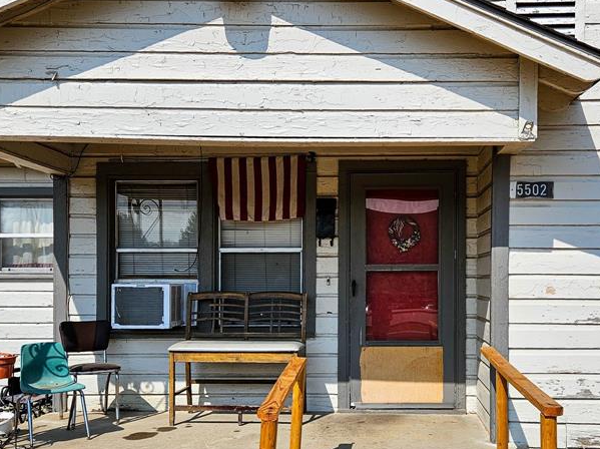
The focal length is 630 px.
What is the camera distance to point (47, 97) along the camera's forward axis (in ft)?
14.6

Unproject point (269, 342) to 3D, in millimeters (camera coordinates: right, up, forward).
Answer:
(-261, -1061, 5682)

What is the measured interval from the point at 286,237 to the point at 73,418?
7.96 ft

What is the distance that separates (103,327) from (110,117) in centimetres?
241

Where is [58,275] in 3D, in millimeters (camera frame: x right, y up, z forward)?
(-2264, -497, 6292)

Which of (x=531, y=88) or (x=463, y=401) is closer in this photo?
(x=531, y=88)

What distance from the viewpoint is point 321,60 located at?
431 cm

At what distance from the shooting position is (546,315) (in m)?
4.67

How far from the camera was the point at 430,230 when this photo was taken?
5833 millimetres

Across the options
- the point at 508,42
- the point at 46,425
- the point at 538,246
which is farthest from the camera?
the point at 46,425

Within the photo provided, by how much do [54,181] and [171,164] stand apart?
1124 mm

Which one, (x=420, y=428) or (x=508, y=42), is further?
(x=420, y=428)

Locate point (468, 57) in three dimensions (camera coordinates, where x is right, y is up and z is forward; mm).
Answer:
(1123, 1102, 4211)

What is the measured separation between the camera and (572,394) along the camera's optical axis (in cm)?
460

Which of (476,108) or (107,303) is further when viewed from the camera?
(107,303)

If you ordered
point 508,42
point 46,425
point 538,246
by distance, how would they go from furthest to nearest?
point 46,425, point 538,246, point 508,42

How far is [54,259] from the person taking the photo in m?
6.36

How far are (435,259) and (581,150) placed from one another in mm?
1650

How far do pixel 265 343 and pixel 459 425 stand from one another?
5.93 ft

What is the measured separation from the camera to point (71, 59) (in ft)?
14.6

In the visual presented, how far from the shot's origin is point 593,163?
15.6ft

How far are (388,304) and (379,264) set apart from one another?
1.26 feet

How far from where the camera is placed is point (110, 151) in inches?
248
